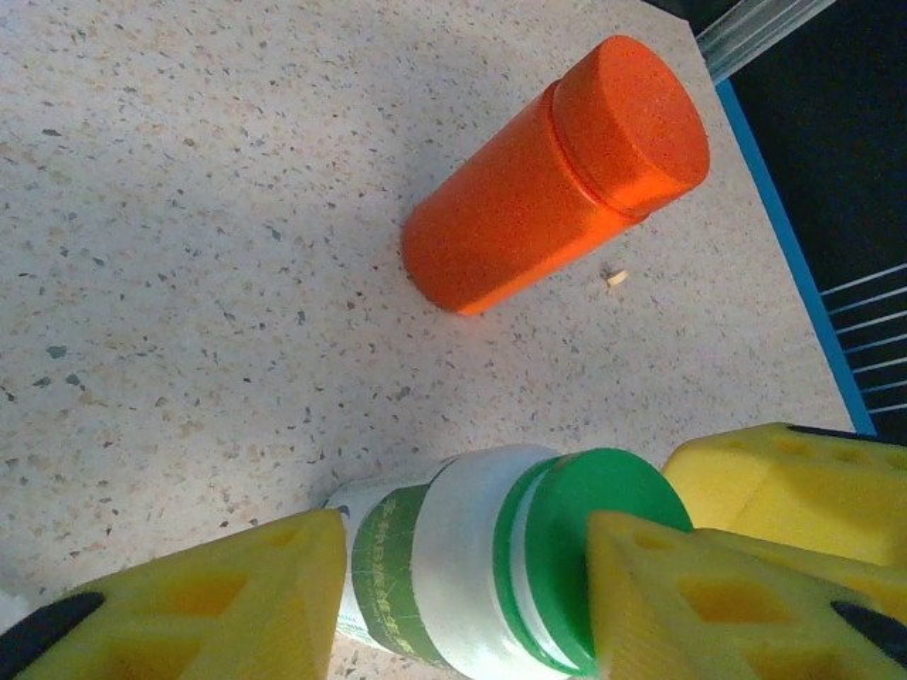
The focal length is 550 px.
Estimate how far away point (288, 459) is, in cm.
17.7
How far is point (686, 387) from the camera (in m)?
0.317
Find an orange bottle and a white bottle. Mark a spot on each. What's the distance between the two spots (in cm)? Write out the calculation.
Orange bottle: at (610, 145), depth ≈ 14.9 cm
White bottle: at (468, 544), depth ≈ 10.4 cm
Gap in the image plane ≈ 10.0 cm
Depth gap = 14.9 - 10.4 = 4.5 cm
Distance = √(gap in the image plane² + depth gap²) = √(10.0² + 4.5²) = 11.0 cm
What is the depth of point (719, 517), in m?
0.130
